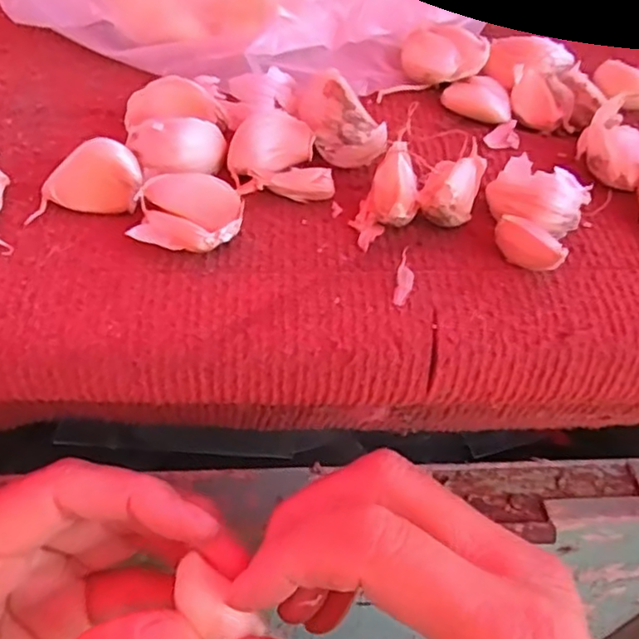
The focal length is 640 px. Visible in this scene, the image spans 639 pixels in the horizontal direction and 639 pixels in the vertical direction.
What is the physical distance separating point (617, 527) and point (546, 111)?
0.18 metres

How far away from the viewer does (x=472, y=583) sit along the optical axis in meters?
0.15

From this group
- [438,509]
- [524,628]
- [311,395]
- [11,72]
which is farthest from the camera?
[11,72]

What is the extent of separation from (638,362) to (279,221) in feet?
0.40

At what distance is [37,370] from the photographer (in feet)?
0.60

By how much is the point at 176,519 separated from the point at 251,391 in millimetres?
43

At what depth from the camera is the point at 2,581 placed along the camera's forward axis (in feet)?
0.63

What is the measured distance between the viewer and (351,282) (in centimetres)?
20.0

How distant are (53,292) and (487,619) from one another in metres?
0.15

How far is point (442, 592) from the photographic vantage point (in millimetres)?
150

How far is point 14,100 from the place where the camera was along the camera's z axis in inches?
9.91

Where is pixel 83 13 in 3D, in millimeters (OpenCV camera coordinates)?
(-92, -120, 252)

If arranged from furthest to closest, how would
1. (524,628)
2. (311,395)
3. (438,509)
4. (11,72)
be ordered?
1. (11,72)
2. (311,395)
3. (438,509)
4. (524,628)

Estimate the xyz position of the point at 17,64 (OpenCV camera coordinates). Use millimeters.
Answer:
(-125, -106, 266)

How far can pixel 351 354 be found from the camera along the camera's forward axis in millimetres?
190

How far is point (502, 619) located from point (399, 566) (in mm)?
26

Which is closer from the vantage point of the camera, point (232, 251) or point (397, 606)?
point (397, 606)

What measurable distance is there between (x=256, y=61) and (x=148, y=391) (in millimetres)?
137

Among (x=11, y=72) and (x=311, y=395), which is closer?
(x=311, y=395)

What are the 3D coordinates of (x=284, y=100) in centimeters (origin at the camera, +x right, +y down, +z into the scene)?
(-1.3, -8.3, 24.4)

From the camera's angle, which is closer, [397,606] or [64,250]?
[397,606]

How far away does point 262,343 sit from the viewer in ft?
0.61

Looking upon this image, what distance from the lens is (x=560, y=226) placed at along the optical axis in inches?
8.34
